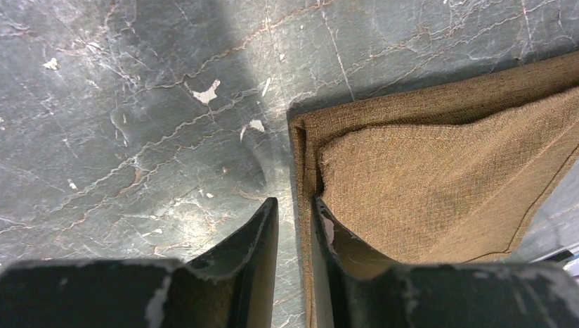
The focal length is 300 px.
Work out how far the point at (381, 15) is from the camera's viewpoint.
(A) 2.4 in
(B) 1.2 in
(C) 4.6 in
(C) 4.6 in
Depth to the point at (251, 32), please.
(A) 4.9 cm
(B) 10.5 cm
(B) 10.5 cm
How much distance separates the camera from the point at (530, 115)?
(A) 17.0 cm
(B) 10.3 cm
(A) 17.0 cm
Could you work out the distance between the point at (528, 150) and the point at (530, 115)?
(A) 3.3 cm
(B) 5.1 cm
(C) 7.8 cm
(A) 3.3 cm
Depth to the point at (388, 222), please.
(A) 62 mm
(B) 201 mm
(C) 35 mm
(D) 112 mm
(B) 201 mm
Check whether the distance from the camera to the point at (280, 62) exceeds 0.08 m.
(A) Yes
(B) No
(A) Yes
